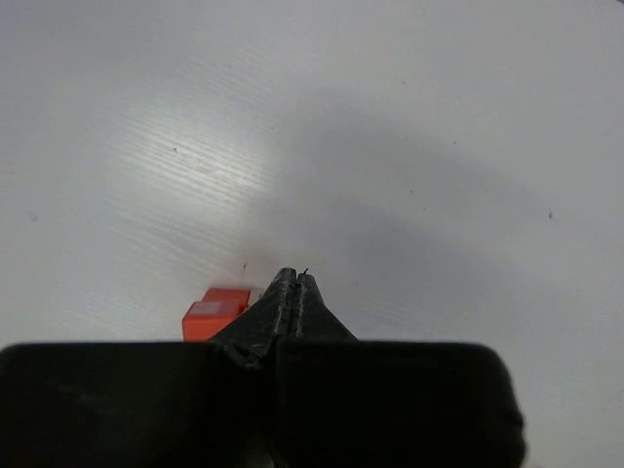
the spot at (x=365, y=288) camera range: 0.279 m
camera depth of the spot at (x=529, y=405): 0.307 m
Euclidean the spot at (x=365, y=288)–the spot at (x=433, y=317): 0.058 m
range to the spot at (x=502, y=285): 0.287 m
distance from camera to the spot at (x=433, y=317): 0.287 m
